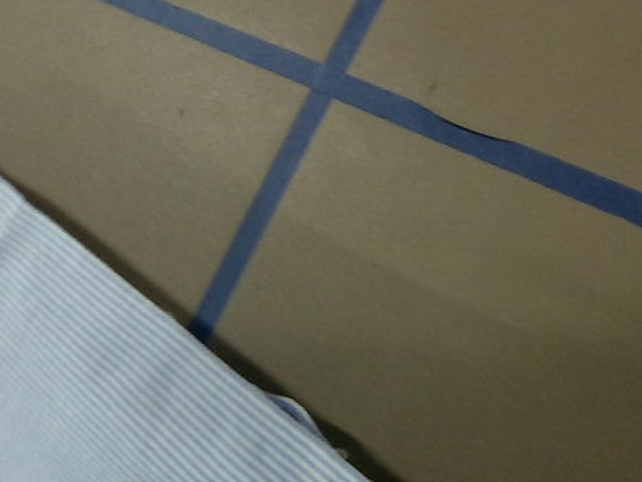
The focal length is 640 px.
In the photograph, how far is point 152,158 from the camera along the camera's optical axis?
0.263 meters

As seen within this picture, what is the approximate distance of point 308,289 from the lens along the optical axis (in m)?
0.228

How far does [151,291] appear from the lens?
0.251 m

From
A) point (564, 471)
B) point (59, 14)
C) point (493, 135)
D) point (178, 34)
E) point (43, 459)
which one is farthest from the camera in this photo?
point (59, 14)

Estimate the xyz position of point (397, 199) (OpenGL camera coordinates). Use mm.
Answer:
(26, 14, -222)

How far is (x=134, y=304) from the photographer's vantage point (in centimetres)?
24.9

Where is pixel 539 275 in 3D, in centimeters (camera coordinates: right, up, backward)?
(6.9, -1.1, -20.0)

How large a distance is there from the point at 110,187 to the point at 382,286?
12.2 centimetres

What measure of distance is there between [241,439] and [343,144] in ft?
0.357

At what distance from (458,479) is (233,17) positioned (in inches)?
7.56

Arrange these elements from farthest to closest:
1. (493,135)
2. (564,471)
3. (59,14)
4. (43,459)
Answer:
(59,14) → (43,459) → (493,135) → (564,471)

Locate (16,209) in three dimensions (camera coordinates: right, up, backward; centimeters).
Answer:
(-12.7, 1.3, -27.9)

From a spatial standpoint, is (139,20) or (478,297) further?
(139,20)

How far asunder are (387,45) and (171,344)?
0.134m

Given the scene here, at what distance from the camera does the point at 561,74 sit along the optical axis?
20.9cm

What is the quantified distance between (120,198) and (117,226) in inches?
0.45

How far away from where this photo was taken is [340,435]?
21.3cm

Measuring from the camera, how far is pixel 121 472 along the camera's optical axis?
0.234 meters

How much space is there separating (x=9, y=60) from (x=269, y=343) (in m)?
0.183

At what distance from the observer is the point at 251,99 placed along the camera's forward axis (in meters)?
0.252

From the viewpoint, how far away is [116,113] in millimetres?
274

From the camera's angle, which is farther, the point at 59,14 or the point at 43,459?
the point at 59,14

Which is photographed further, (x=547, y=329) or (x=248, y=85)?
(x=248, y=85)
